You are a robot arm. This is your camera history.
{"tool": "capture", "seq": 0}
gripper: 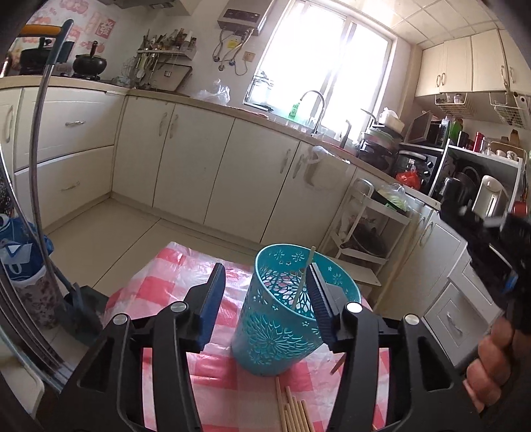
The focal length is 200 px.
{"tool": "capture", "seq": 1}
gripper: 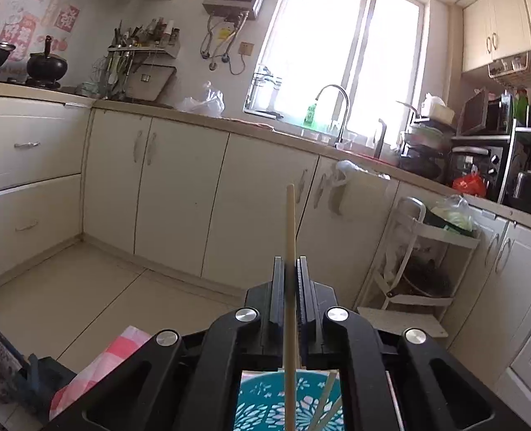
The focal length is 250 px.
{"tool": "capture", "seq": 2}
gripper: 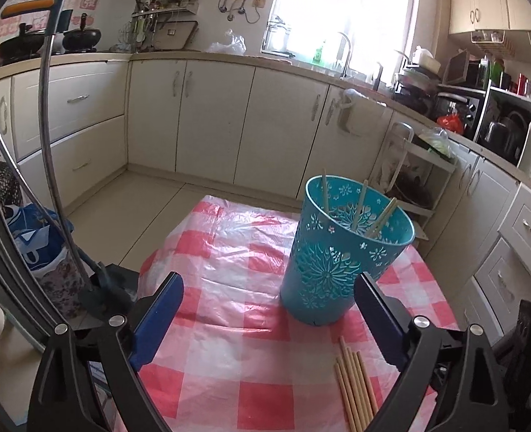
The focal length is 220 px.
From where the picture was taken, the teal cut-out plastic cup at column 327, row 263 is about 20.3 cm away.
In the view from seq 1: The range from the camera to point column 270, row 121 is 149.4 cm.
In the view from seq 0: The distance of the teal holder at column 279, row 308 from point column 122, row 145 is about 137.4 cm.
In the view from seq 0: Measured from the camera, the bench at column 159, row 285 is 29.3 cm away.
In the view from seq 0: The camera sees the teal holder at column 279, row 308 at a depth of 16.5 cm.
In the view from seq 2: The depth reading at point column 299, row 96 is 98.6 cm.
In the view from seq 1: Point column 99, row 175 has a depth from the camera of 106.0 cm.
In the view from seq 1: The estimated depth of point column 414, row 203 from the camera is 82.7 cm.
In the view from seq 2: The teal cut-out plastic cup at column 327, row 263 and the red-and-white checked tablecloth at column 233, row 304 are 13.4 cm apart.
